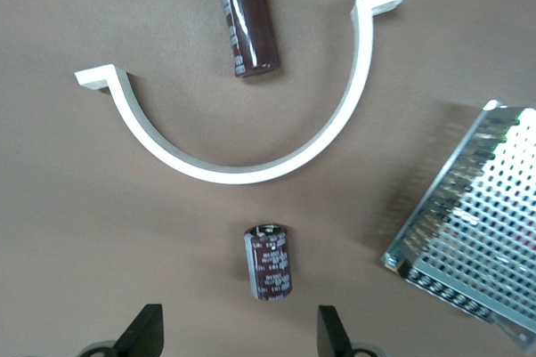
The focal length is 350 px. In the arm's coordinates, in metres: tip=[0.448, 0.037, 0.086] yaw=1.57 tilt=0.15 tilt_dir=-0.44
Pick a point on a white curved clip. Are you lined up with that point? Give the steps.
White curved clip: pixel (381, 1)
Where the gripper would land: (252, 268)
Gap right in the picture ≈ 0.076 m
Gap up in the picture ≈ 0.160 m
Picture right, in the arm's axes = (cos(yaw), sin(yaw)) = (cos(1.57), sin(1.57)) = (0.001, 1.000)
Picture up, in the arm's axes = (-sin(yaw), cos(yaw)) = (-1.000, 0.001)
Move = gap right × picture right + gap up × picture up = 0.076 × (0.001, 1.000) + 0.160 × (-1.000, 0.001) = (-0.160, 0.076) m
Target = tip + move = (0.448, 0.037) + (-0.160, 0.076) = (0.288, 0.113) m
Length of the move = √((-0.160)² + 0.076²) = 0.177 m
Lined up (within 0.02 m)? 0.177 ≥ 0.02, so no
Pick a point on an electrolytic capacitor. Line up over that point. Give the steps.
Electrolytic capacitor: pixel (264, 240)
Where the gripper would land: (252, 268)
Gap right in the picture ≈ 0.009 m
Gap up in the picture ≈ 0.020 m
Picture right, in the arm's axes = (cos(yaw), sin(yaw)) = (cos(1.57), sin(1.57)) = (0.001, 1.000)
Picture up, in the arm's axes = (-sin(yaw), cos(yaw)) = (-1.000, 0.001)
Move = gap right × picture right + gap up × picture up = 0.009 × (0.001, 1.000) + 0.020 × (-1.000, 0.001) = (-0.020, 0.009) m
Target = tip + move = (0.448, 0.037) + (-0.020, 0.009) = (0.428, 0.046) m
Length of the move = √((-0.020)² + 0.009²) = 0.022 m
Already lined up (within 0.02 m)? 0.022 ≥ 0.02, so no
